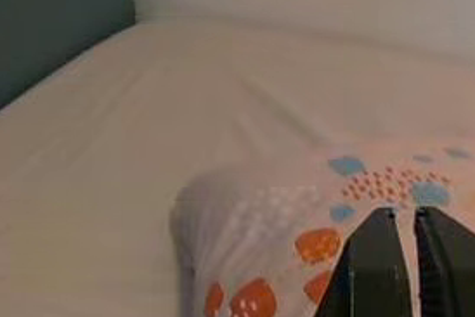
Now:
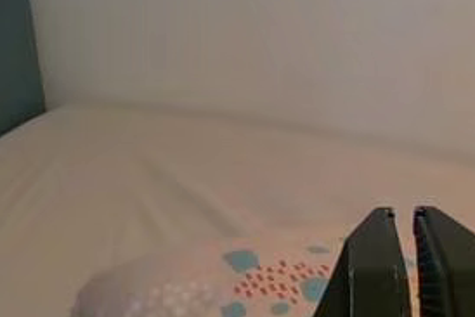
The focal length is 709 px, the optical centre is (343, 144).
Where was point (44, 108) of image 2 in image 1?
[135, 19]
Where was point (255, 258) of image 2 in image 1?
[361, 164]
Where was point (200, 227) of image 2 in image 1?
[291, 139]
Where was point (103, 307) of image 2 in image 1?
[207, 205]
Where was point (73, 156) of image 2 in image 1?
[166, 66]
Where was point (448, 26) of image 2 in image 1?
out of view
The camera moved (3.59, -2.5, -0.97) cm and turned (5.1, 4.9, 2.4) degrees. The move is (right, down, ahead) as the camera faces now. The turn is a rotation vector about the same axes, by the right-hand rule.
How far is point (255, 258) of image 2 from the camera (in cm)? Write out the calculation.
In image 1: (361, 164)
Lens distortion: small
Corrected for the turn = (361, 164) rotated by (-5.1, -4.9, -2.4) degrees = (302, 228)
Shift in x = 302 - 255 = 47 px
Pixels from centre = 302 - 343 = -41 px
Depth = (focal length * move right - pixels from centre * move ahead) / shift = (709 * 3.59 - (-41) * (-0.97)) / 47 = (2545.31 - 39.77) / 47 = 2505.54 / 47 = 53.3 cm
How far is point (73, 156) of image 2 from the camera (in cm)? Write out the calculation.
In image 1: (166, 66)
Lens distortion: small
Corrected for the turn = (166, 66) rotated by (-5.1, -4.9, -2.4) degrees = (99, 137)
Shift in x = 99 - 73 = 26 px
Pixels from centre = 99 - 343 = -244 px
Depth = (focal length * move right - pixels from centre * move ahead) / shift = (709 * 3.59 - (-244) * (-0.97)) / 26 = (2545.31 - 236.68) / 26 = 2308.63 / 26 = 88.8 cm
